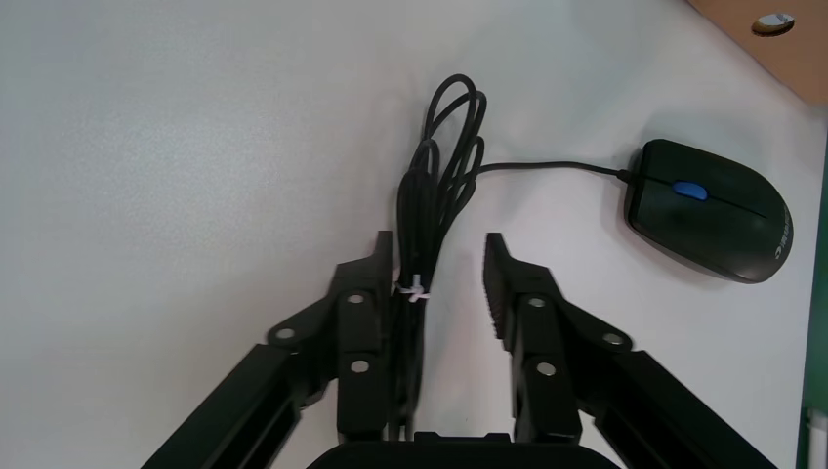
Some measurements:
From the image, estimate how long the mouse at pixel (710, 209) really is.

0.09 m

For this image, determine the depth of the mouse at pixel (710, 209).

0.22 m

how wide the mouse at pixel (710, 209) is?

0.06 m

